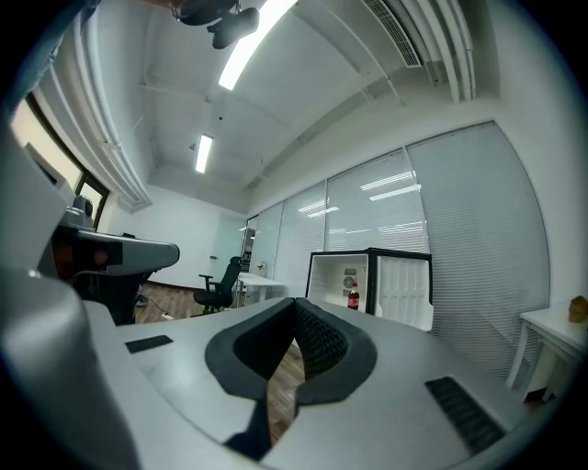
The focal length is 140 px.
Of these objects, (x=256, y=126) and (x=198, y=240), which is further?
(x=198, y=240)

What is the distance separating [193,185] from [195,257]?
6.236 ft

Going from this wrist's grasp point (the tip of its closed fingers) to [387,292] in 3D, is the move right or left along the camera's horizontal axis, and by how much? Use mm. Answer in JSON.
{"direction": "right", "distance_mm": 447}

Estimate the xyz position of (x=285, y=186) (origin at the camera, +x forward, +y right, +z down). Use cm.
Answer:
(270.8, -21.9, -86.7)

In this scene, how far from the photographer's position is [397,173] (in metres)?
1.157

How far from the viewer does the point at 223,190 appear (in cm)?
367.5

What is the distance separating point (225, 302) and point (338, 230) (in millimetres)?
1939

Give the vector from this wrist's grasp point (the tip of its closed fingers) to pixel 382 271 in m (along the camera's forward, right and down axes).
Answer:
(0.489, 0.428, 0.150)

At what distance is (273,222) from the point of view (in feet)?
9.088

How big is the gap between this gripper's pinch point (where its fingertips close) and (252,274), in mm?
2844

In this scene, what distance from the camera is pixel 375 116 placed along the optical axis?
1408 mm

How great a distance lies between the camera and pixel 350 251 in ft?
2.483

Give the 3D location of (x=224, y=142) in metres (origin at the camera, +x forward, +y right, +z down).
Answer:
(2.408, -1.484, -1.809)

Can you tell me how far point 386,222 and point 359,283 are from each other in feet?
2.261

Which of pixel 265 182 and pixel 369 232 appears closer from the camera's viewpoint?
pixel 369 232

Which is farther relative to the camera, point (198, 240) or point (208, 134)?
point (198, 240)

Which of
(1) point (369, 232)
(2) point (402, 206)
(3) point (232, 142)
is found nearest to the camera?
(2) point (402, 206)

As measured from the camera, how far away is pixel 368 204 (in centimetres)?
135.0

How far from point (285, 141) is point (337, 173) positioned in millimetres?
1363

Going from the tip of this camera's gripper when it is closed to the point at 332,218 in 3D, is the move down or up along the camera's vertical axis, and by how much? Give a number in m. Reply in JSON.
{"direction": "up", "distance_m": 0.200}

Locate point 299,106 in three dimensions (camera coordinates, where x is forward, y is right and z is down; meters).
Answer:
(1.743, 0.045, -1.924)

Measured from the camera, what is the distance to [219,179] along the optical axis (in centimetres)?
360.5

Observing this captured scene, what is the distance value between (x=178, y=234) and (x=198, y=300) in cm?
214.8

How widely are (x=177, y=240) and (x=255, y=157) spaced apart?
2756mm

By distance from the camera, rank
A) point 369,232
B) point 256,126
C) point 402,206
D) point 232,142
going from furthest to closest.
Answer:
point 232,142 → point 256,126 → point 369,232 → point 402,206

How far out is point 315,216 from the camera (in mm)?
1913

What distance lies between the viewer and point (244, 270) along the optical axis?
352.5 cm
